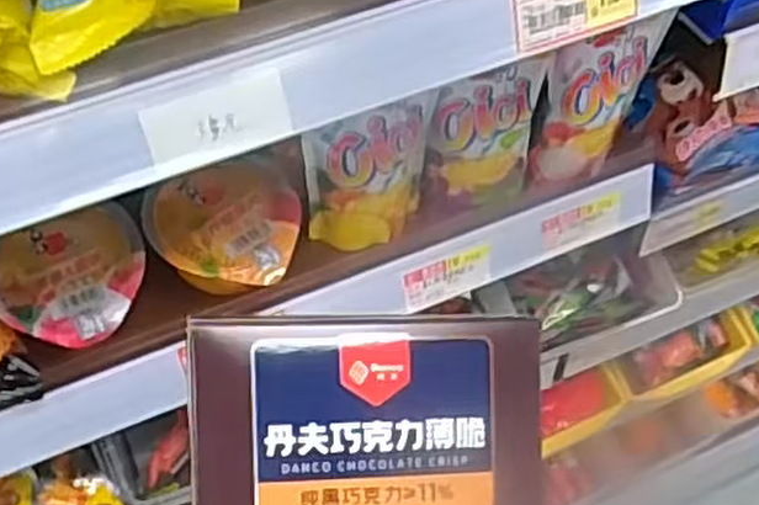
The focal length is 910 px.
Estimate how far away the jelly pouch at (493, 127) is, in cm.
55.7
